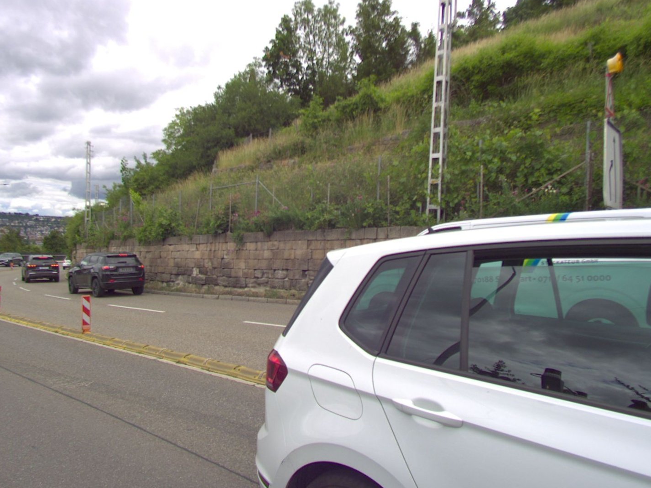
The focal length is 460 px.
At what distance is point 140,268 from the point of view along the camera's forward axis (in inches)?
611

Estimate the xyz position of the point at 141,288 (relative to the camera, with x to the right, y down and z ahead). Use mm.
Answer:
(-6562, 1523, 15700)

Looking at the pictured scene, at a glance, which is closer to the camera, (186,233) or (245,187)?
(186,233)

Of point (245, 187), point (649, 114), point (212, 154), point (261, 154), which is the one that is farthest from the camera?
point (212, 154)

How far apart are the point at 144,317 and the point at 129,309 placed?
1995 mm

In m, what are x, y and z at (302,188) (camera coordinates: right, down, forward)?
(-0.85, -1.96, 16.37)

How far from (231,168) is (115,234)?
289 inches

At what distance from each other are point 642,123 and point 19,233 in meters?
81.3

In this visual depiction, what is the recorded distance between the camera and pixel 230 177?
2231cm

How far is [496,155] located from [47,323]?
36.9 feet

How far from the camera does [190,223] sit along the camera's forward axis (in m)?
18.7

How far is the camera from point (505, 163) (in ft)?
37.4

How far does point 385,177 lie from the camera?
13.2m

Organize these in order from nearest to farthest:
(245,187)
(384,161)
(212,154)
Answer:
(384,161) → (245,187) → (212,154)

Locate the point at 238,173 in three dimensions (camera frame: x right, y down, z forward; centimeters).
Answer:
(-438, -344, 2252)

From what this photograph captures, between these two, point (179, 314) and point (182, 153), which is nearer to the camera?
point (179, 314)

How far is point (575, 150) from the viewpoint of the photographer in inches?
436

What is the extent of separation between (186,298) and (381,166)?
7.96 meters

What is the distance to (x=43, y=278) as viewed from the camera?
81.7ft

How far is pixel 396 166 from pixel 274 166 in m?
8.36

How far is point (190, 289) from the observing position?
642 inches

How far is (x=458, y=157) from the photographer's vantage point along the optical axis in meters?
12.1

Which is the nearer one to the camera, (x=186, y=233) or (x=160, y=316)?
(x=160, y=316)
